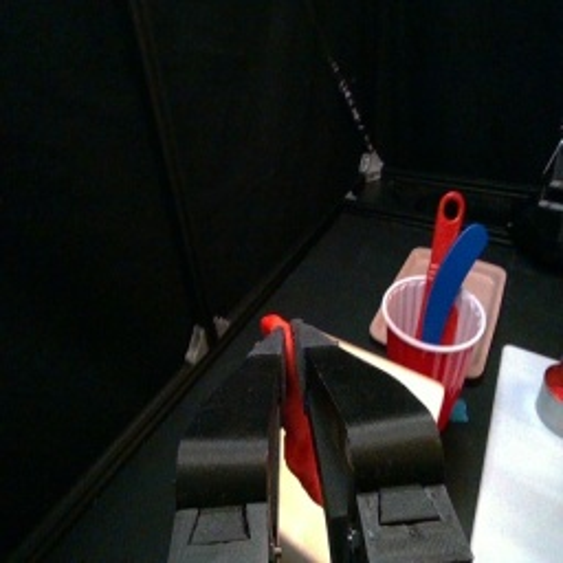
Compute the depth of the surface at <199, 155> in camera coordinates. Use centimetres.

49.8 centimetres

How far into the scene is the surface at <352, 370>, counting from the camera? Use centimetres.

9.6 centimetres

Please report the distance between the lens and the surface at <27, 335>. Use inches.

14.4 inches

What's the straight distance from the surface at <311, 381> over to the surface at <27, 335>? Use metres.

0.384 metres

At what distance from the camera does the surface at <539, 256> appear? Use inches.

22.8 inches

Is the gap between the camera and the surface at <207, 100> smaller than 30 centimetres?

No

